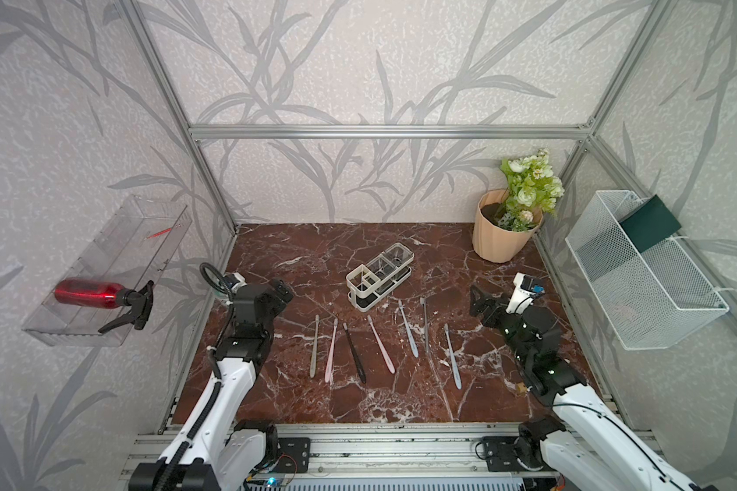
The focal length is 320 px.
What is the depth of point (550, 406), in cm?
57.4
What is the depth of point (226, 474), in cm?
50.1
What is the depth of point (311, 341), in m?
0.935
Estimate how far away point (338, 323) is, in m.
0.967
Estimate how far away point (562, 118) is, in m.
0.953
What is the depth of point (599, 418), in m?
0.506
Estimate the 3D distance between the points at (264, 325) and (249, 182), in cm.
64.0
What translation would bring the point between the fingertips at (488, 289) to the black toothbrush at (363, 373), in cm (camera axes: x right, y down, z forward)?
-31.3, 23.6, 7.1
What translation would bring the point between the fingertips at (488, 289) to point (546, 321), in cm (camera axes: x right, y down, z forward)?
3.0, 3.5, -21.1
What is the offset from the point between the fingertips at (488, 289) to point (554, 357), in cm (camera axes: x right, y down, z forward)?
5.9, 10.9, -18.4
